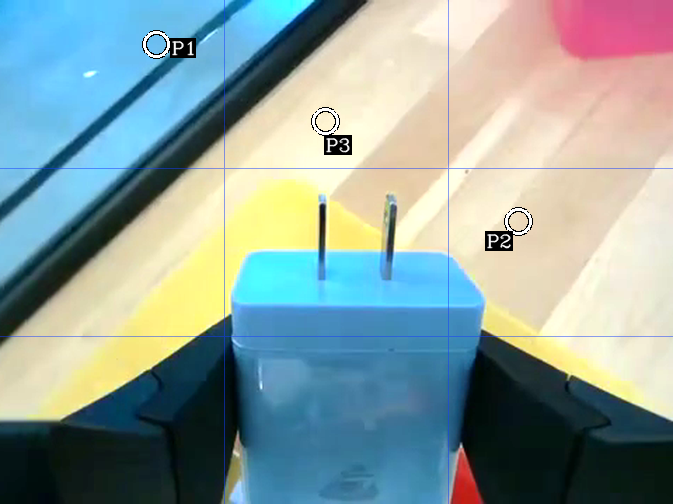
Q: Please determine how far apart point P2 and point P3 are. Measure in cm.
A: 14.4 cm
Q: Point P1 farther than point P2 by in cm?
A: 150.0 cm
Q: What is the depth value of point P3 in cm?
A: 32.0 cm
